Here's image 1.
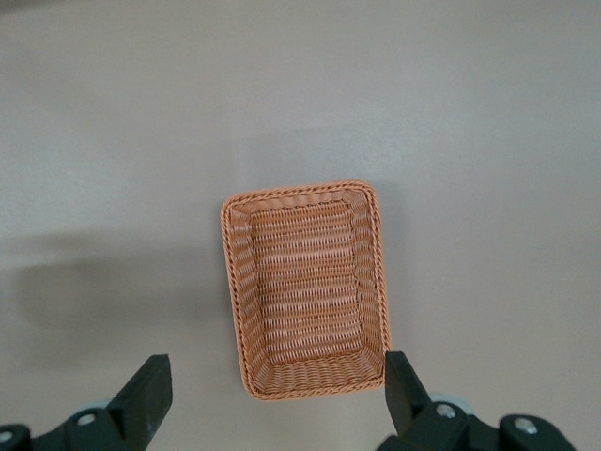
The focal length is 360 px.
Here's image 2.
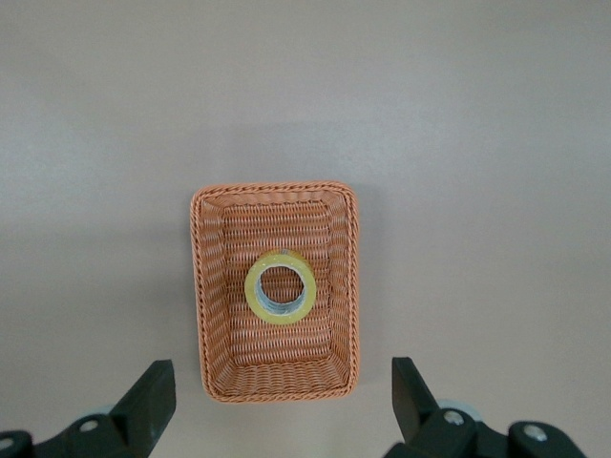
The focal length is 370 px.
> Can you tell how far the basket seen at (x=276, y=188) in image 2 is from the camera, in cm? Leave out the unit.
54.7
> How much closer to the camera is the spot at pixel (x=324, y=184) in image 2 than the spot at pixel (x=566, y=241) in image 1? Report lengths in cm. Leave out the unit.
8.7
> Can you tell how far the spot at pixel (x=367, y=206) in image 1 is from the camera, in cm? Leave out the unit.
56.3
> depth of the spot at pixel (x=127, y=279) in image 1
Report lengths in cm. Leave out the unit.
62.9
